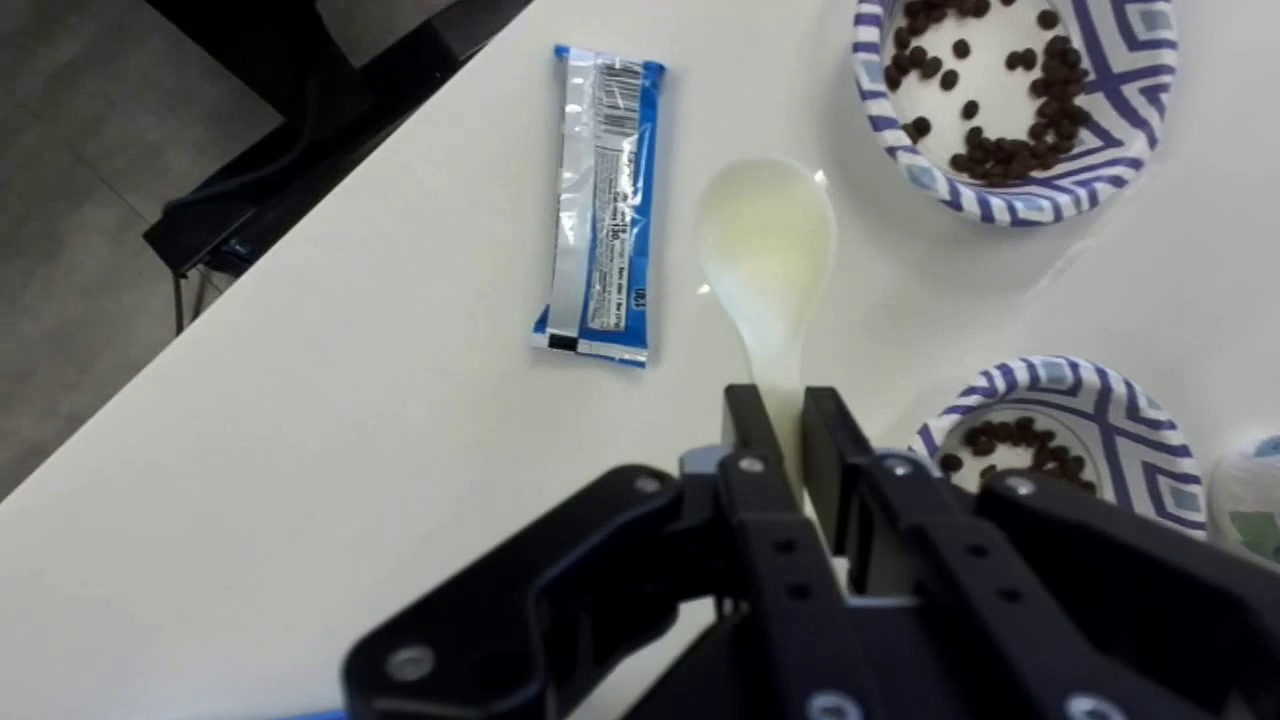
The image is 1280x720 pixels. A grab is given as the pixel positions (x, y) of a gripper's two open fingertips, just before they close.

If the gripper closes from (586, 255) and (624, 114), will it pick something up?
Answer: No

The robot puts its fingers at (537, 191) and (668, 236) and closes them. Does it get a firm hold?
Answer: Yes

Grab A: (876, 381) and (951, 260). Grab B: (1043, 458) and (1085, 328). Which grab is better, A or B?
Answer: B

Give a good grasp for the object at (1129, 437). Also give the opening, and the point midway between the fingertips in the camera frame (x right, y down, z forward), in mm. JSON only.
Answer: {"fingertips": [[1004, 449], [1052, 321]], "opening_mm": 65, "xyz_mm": [182, 11, 349]}

